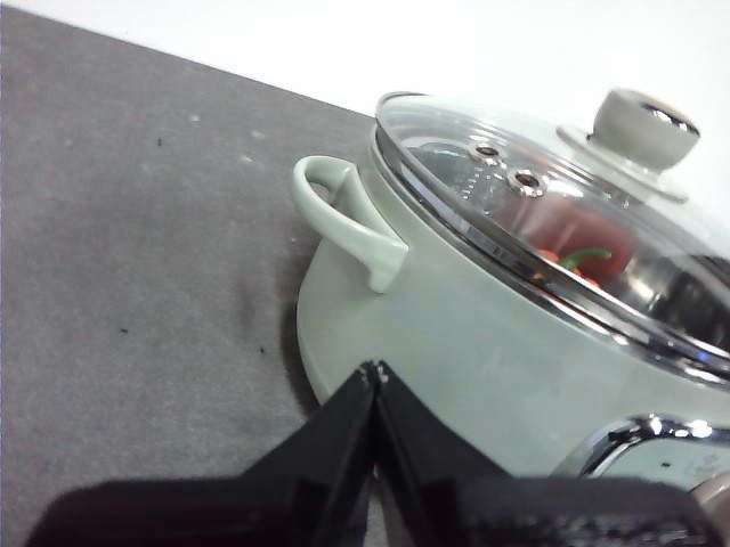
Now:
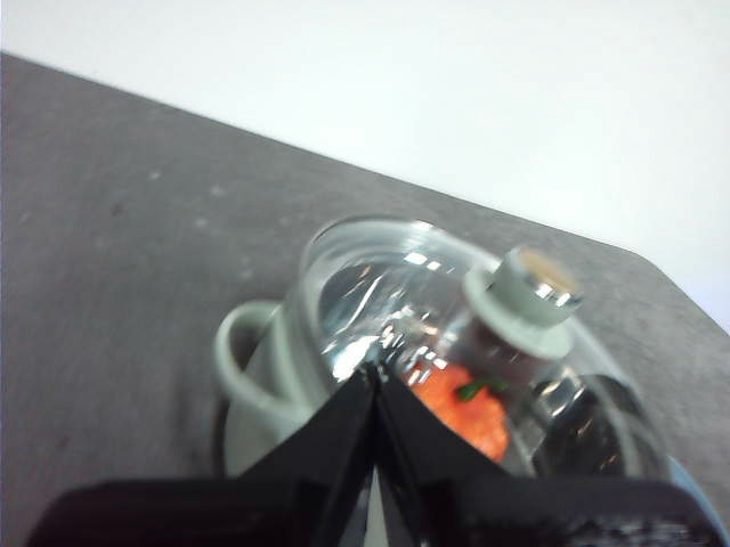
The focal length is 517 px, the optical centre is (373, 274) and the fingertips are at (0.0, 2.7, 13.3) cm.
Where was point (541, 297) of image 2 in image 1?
[659, 125]
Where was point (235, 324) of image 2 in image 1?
[309, 170]
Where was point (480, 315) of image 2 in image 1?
[586, 158]
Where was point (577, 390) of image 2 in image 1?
[678, 269]
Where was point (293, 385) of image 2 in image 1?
[387, 226]
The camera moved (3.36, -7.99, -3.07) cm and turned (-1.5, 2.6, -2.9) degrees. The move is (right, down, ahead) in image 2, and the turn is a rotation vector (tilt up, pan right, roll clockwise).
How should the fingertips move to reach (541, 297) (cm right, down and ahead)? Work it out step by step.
Same point in image 1: (659, 125)
Lens distortion: small
Without the rotation = (659, 125) rotated by (1.5, -2.6, 2.9) degrees = (638, 128)
Parallax in y = 128 - 297 = -169 px
Pixels from centre = 128 - 274 = -146 px
Depth = (focal length * move down - pixels from centre * move ahead) / parallax = (517 * (-7.99) - (-146) * (-3.07)) / (-169) = (-4130.83 - 448.22) / (-169) = -4579.05 / (-169) = 27.1 cm
Right of the camera = (x - centre x) * depth / focal length = (541 - 373) * 27.1 / 517 = 8.8 cm
Down from the camera = (y - centre y) * depth / focal length = (297 - 274) * 27.1 / 517 = 1.2 cm
From the fingertips = (right, down, depth) - fingertips = (8.8, 1.2, 27.1) - (0.0, 2.7, 13.3) = (8.8, -1.5, 13.8) cm
Between the fingers? no
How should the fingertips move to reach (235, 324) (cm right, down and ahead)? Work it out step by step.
Same point in image 1: (309, 170)
Lens distortion: small
Without the rotation = (309, 170) rotated by (1.5, -2.6, 2.9) degrees = (290, 151)
Parallax in y = 151 - 324 = -173 px
Pixels from centre = 151 - 274 = -123 px
Depth = (focal length * move down - pixels from centre * move ahead) / parallax = (517 * (-7.99) - (-123) * (-3.07)) / (-173) = (-4130.83 - 377.61) / (-173) = -4508.44 / (-173) = 26.1 cm
Right of the camera = (x - centre x) * depth / focal length = (235 - 373) * 26.1 / 517 = -7.0 cm
Down from the camera = (y - centre y) * depth / focal length = (324 - 274) * 26.1 / 517 = 2.5 cm
From the fingertips = (right, down, depth) - fingertips = (-7.0, 2.5, 26.1) - (0.0, 2.7, 13.3) = (-7.0, -0.2, 12.8) cm
Between the fingers? no
